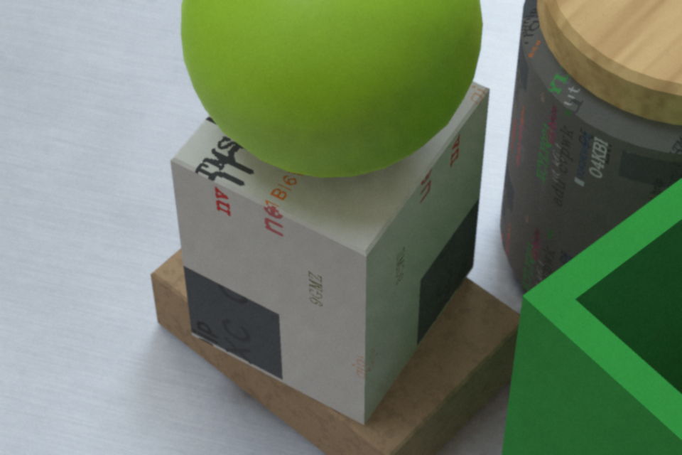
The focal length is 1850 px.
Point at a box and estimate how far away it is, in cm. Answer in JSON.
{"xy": [328, 257], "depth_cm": 44.1}
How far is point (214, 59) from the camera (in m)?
0.408
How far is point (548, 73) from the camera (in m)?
0.476
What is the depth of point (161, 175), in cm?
57.8
